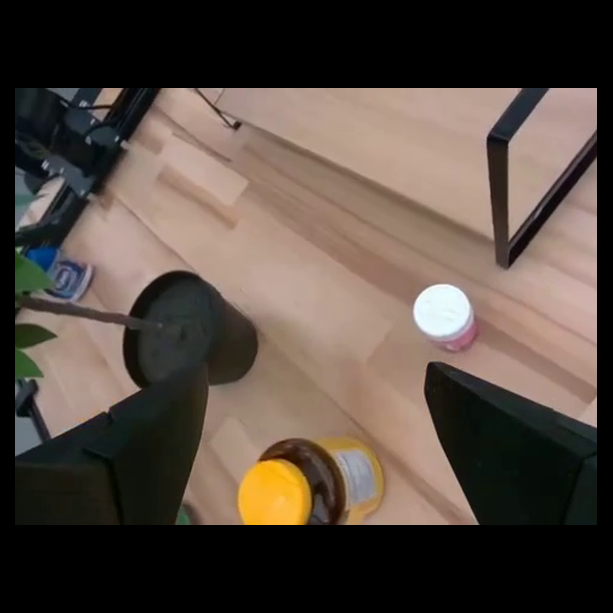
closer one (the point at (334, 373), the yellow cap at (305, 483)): The yellow cap at (305, 483)
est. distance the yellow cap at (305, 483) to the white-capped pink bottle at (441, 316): 0.144 m
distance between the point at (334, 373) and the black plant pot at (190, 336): 0.145 m
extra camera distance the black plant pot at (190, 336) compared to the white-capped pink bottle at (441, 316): 0.093 m
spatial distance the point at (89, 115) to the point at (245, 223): 0.416 m
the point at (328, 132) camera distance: 0.412 m
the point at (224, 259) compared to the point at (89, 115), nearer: The point at (224, 259)
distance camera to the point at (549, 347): 0.317 m
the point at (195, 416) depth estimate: 0.093 m
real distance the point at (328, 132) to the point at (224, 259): 0.194 m
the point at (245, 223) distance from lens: 0.493 m
